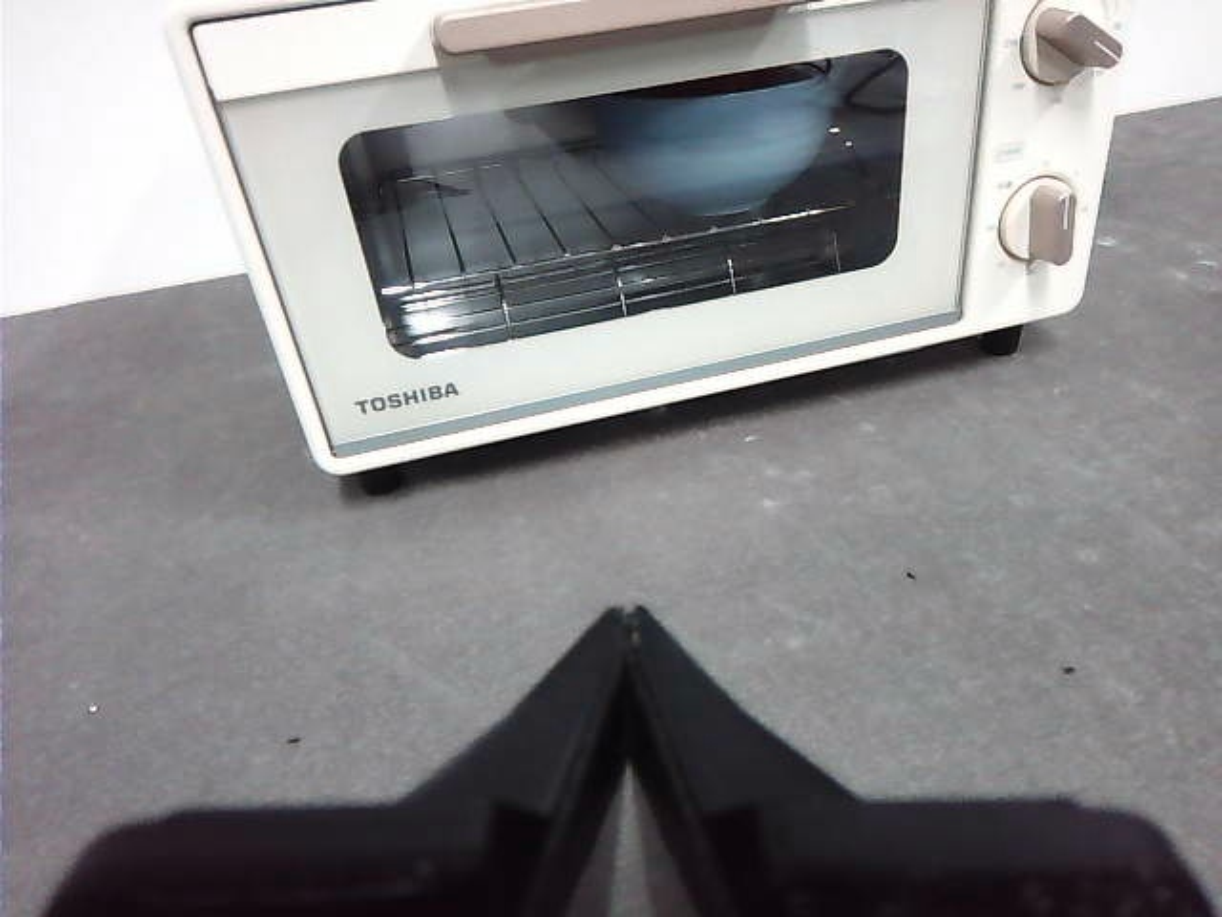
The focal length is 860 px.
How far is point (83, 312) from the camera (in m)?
0.68
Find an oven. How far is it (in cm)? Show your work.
Position in the image: (825, 180)
Edges: (239, 236), (1091, 236)
Size in pixels = 1091 - 239 = 852 px
Real size ≈ 36.6 cm
Depth = focal length × real size / size in pixels = 860 × 36.6 / 852 = 36.9 cm
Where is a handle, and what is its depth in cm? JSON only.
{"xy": [455, 37], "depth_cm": 29.0}
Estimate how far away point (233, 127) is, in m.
0.30
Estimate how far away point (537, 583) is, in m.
0.34
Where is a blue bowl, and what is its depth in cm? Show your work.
Position in the image: (715, 153)
Edges: (609, 164), (828, 129)
Size in pixels = √((828 - 609)² + (164 - 129)²) = 222 px
Real size ≈ 9.0 cm
Depth = focal length × real size / size in pixels = 860 × 9.0 / 222 = 34.9 cm
